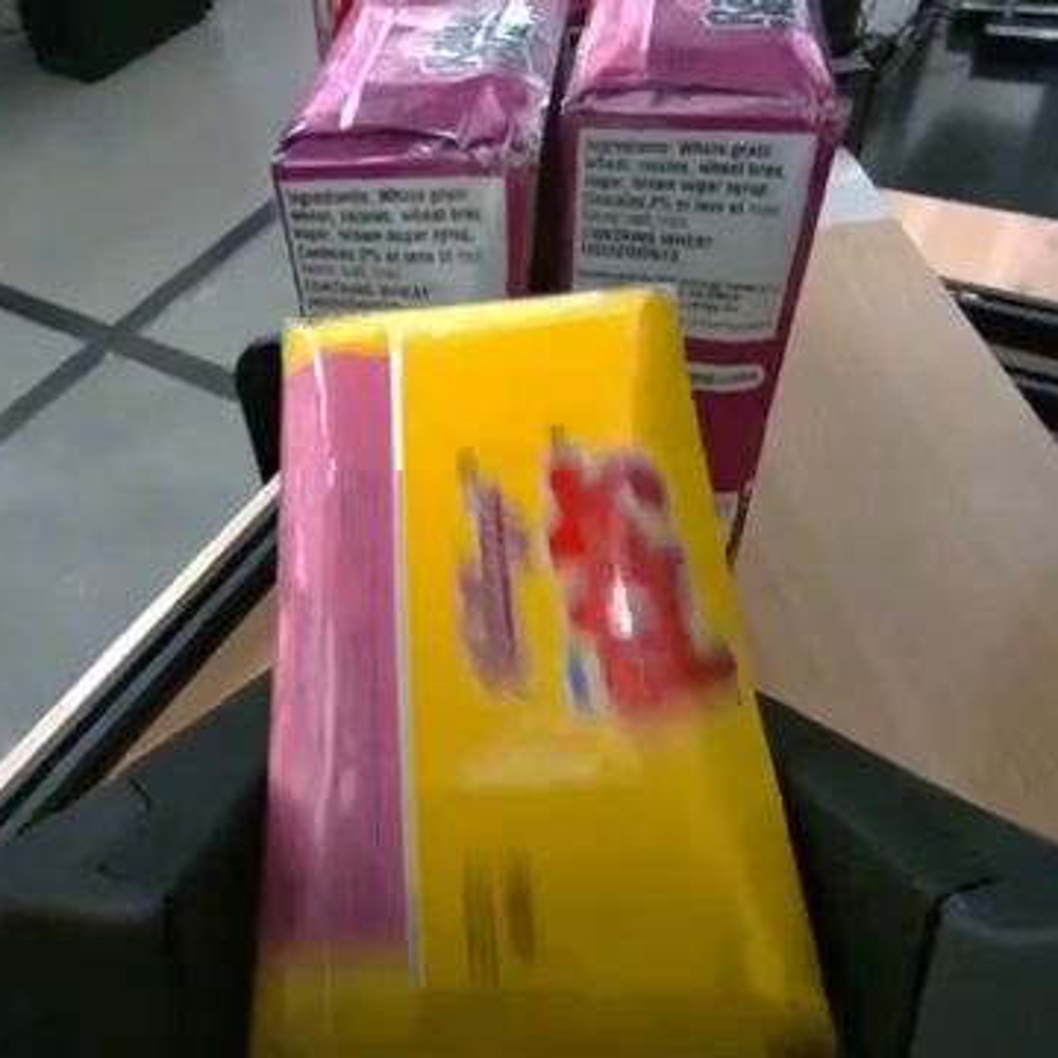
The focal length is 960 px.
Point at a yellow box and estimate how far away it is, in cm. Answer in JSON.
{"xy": [530, 636], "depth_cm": 8.0}
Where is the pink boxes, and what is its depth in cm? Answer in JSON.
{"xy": [580, 174], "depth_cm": 15.0}
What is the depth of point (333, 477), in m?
0.09
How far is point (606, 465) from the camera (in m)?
0.09
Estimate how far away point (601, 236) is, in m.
0.16
